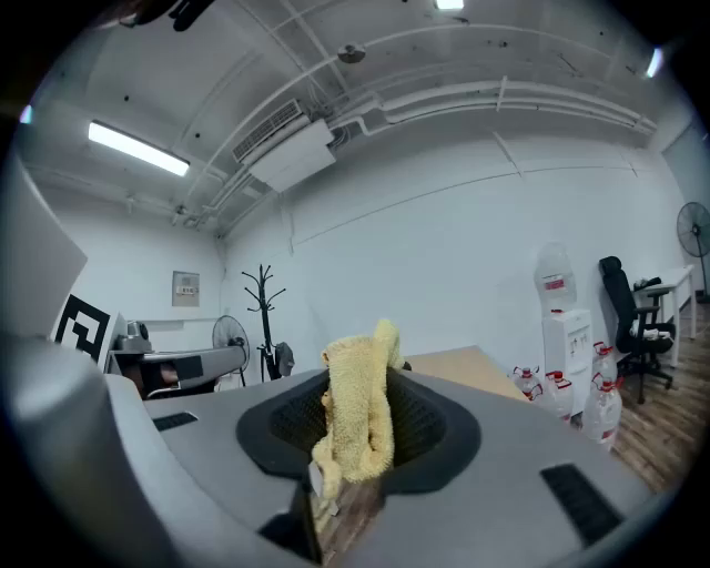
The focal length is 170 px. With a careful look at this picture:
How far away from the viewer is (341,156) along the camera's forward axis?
2.00 m

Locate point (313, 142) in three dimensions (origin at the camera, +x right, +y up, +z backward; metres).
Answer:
(-0.494, 1.578, -1.511)

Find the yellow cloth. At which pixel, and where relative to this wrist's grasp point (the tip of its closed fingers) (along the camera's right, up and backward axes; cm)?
(357, 418), offset (0.7, -2.7, 2.1)

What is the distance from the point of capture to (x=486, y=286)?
1.26 m

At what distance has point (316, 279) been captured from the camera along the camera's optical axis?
6.363ft

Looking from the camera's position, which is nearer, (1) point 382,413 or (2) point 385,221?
(1) point 382,413

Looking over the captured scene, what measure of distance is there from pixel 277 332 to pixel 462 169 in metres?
2.95

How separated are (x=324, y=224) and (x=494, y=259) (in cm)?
184.0

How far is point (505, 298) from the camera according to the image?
118.4 cm

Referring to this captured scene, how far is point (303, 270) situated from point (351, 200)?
102.4 cm

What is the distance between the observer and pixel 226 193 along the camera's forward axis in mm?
2029

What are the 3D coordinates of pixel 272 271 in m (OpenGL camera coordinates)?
(-1.224, 0.195, -2.257)

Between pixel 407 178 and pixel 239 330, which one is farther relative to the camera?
pixel 239 330

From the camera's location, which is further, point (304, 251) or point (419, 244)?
point (304, 251)

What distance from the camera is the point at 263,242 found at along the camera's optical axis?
7.847ft

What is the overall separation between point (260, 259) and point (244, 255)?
0.49 metres

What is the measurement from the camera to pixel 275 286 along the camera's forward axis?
220.3 centimetres

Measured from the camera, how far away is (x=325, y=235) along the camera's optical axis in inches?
76.75
